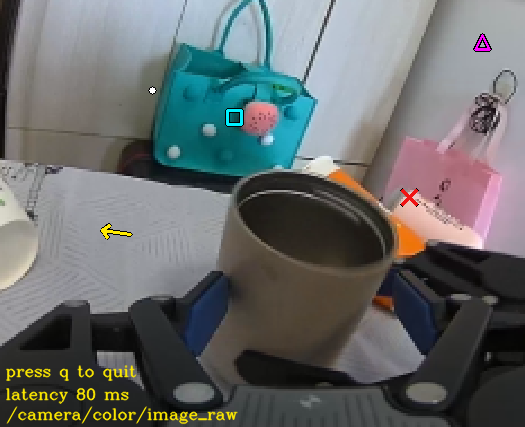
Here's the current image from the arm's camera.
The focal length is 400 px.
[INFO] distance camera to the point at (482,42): 0.878m
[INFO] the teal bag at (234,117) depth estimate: 0.729m
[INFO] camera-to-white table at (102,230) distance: 0.286m
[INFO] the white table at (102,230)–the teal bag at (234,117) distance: 0.488m
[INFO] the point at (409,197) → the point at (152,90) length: 0.646m
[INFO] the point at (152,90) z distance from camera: 0.831m
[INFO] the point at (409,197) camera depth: 0.397m
